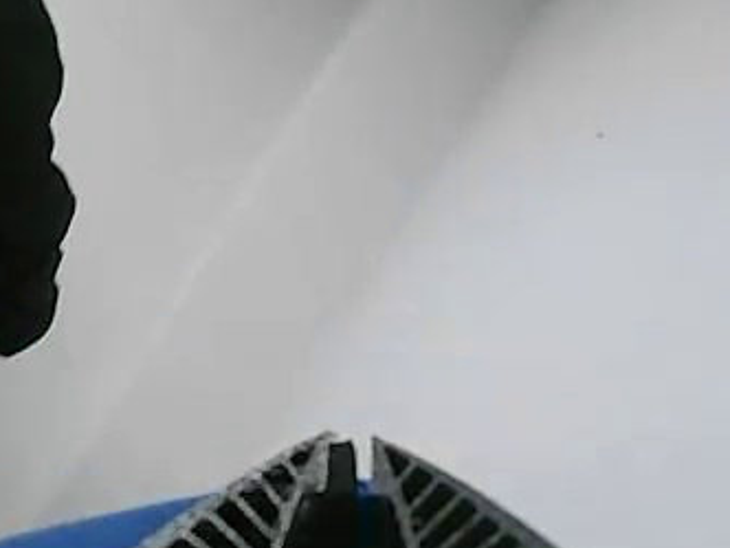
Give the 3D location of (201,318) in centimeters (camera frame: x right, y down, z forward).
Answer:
(-22.5, 6.1, 138.5)

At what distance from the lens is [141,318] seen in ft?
4.93

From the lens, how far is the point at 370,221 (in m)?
1.38

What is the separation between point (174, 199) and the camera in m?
1.52

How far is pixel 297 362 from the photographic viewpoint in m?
1.38

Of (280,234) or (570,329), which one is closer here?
(570,329)

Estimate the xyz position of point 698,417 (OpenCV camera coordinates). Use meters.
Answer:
(0.211, 0.091, 0.624)

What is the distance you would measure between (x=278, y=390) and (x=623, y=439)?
747 millimetres

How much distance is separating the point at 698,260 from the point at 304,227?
748 mm

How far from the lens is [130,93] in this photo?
1500 mm

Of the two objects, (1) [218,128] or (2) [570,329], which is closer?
(2) [570,329]

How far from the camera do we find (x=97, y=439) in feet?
4.68

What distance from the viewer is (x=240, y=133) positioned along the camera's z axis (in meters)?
1.55

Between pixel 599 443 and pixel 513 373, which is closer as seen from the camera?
pixel 599 443

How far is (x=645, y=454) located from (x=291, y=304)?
30.77 inches

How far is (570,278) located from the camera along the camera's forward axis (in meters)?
0.87

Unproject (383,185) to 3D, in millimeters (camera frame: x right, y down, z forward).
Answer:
(26, -122, 1382)

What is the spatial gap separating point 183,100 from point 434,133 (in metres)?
0.40

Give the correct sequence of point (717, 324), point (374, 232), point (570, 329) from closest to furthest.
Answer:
point (717, 324), point (570, 329), point (374, 232)

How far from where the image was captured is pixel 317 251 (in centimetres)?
137.9

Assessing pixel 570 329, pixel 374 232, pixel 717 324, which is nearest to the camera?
pixel 717 324

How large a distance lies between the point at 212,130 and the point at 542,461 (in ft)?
3.07

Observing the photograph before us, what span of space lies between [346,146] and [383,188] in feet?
0.26
